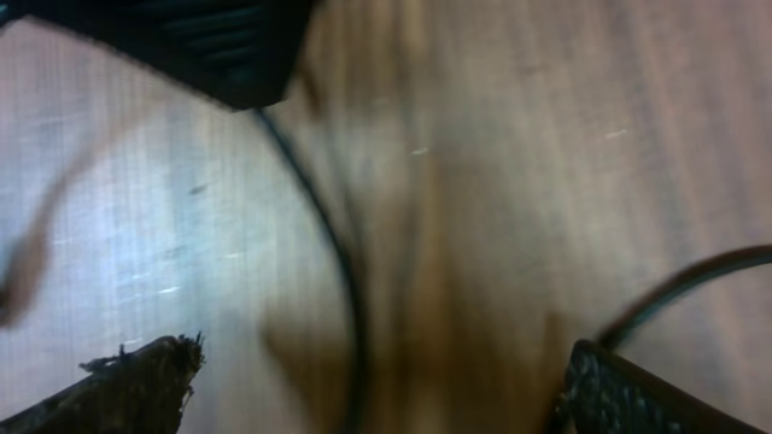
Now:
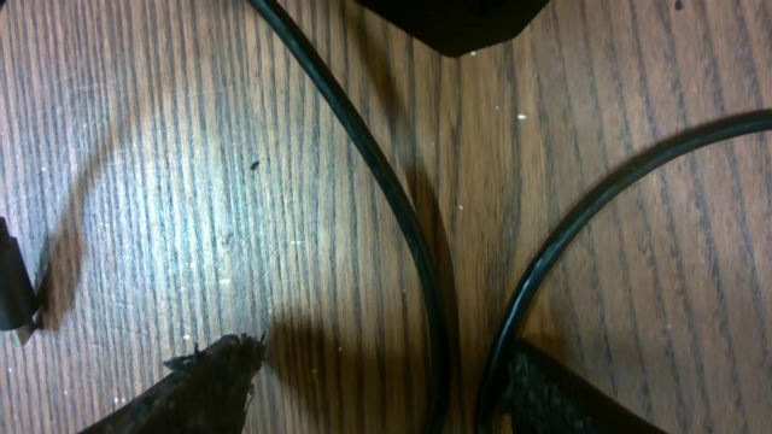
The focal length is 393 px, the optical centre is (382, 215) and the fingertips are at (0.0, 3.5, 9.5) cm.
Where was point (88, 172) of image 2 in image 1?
[46, 196]
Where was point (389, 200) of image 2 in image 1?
[316, 221]
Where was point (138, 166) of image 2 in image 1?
[91, 191]
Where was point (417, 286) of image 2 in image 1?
[340, 294]
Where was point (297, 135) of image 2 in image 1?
[233, 166]
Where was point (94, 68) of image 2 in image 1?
[54, 105]
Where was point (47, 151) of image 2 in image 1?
[9, 176]
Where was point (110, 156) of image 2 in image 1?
[66, 181]
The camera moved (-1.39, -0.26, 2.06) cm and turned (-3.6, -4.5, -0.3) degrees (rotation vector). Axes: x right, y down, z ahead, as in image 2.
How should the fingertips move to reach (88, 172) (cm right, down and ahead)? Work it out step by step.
Match in image 1: (46, 196)
Lens distortion: small
Corrected for the turn = (46, 196) rotated by (3.6, 4.5, 0.3) degrees = (95, 171)
Parallax in x = 95 - 88 = 7 px, too small to triangulate
Estimated depth ≈ 11.1 cm
Right of the camera = (x - centre x) · depth / focal length = (88 - 382) · 11.1 / 393 = -8.3 cm
Down from the camera = (y - centre y) · depth / focal length = (172 - 215) · 11.1 / 393 = -1.2 cm
Offset = (right, down, depth) - fingertips = (-8.3, -1.2, 11.1) - (0.0, 3.5, 9.5) = (-8.3, -4.7, 1.6) cm
Would the fingertips close on that exact spot? no
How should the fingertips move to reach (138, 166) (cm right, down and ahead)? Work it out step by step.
Match in image 1: (91, 191)
Lens distortion: small
Corrected for the turn = (91, 191) rotated by (3.6, 4.5, 0.3) degrees = (135, 167)
Parallax in x = 135 - 138 = -3 px, too small to triangulate
Estimated depth ≈ 10.9 cm
Right of the camera = (x - centre x) · depth / focal length = (138 - 382) · 10.9 / 393 = -6.8 cm
Down from the camera = (y - centre y) · depth / focal length = (166 - 215) · 10.9 / 393 = -1.4 cm
Offset = (right, down, depth) - fingertips = (-6.8, -1.4, 10.9) - (0.0, 3.5, 9.5) = (-6.8, -4.9, 1.4) cm
Would the fingertips close on that exact spot? no
